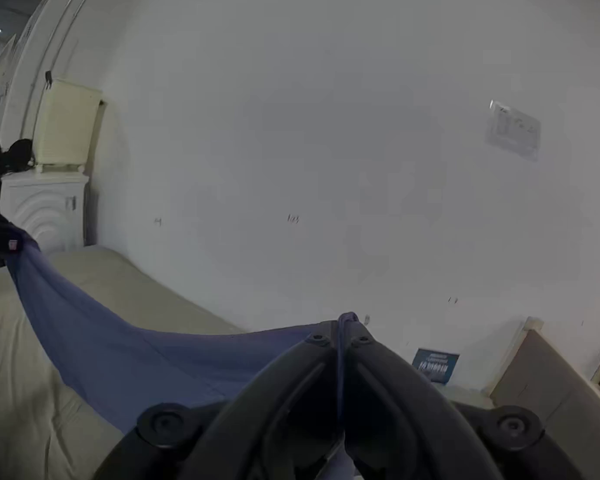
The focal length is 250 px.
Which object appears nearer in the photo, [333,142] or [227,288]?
[333,142]

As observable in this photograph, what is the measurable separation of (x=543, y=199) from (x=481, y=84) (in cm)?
46.6

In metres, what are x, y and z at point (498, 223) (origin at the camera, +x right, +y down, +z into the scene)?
(0.645, -0.043, 0.630)

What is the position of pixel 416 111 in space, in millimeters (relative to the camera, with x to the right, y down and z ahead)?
(360, -410, 653)

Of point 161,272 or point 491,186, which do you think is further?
point 161,272

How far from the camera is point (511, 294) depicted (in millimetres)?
646

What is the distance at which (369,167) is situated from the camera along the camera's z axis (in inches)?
28.83

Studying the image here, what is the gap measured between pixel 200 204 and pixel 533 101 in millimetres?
1336

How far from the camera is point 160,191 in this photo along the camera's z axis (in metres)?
1.017

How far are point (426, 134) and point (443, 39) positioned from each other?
1.277ft

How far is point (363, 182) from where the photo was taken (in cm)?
74.7

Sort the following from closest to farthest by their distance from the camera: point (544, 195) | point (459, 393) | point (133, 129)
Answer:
1. point (544, 195)
2. point (459, 393)
3. point (133, 129)

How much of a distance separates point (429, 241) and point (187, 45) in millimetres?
1355

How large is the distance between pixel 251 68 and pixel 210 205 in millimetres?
553

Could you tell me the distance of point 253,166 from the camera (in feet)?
2.791

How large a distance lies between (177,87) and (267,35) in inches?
18.53

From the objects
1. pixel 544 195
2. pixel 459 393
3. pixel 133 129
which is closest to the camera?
pixel 544 195

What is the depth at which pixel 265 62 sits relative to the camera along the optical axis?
2.536 feet

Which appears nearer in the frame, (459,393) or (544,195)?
(544,195)

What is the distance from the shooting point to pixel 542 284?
59.5 centimetres

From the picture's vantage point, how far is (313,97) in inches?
29.33

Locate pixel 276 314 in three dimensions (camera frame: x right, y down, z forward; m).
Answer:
(-0.093, 0.281, 0.920)

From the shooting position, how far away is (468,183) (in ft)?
2.108
